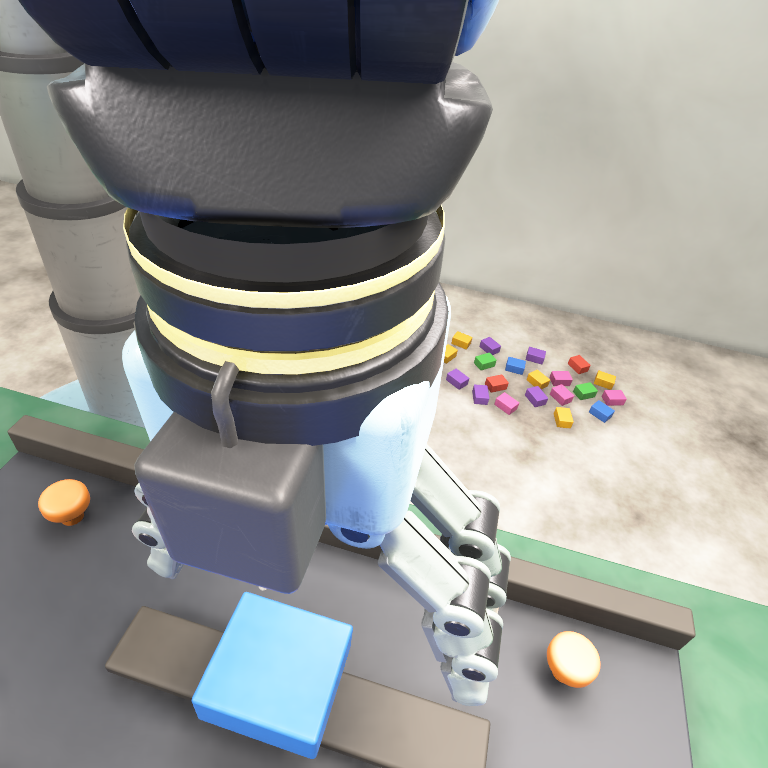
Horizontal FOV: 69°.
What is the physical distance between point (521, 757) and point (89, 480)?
31.8cm

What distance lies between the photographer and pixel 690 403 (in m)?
1.683

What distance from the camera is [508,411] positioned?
5.117 feet

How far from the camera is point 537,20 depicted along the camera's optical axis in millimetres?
1459

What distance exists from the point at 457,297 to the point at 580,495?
86.9 centimetres

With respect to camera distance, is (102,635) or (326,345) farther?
(102,635)

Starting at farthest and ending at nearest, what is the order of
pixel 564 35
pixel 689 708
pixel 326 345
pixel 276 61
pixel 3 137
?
pixel 3 137
pixel 564 35
pixel 689 708
pixel 326 345
pixel 276 61

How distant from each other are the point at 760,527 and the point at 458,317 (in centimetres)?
103.3

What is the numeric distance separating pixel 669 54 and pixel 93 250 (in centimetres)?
148.3

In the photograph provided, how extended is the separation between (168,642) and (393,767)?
5.22 inches

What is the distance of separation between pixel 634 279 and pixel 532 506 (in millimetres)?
942

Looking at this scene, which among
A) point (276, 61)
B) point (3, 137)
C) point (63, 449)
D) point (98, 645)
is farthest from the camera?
point (3, 137)

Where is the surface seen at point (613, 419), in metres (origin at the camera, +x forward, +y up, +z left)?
(1.597, -0.102, -0.661)

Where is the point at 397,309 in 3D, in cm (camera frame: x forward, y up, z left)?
(10.1, 1.4, -0.2)

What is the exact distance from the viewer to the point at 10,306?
1.698 m

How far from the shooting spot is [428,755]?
10.69 inches

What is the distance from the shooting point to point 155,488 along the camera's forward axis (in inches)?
4.15

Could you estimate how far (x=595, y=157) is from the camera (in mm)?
1635

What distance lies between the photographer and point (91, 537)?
0.353 m

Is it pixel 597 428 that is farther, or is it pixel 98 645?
pixel 597 428

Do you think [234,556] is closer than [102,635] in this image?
Yes

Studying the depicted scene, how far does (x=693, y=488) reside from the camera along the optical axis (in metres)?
1.436

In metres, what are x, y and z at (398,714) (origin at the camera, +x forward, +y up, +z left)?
(0.283, -0.169, -0.007)
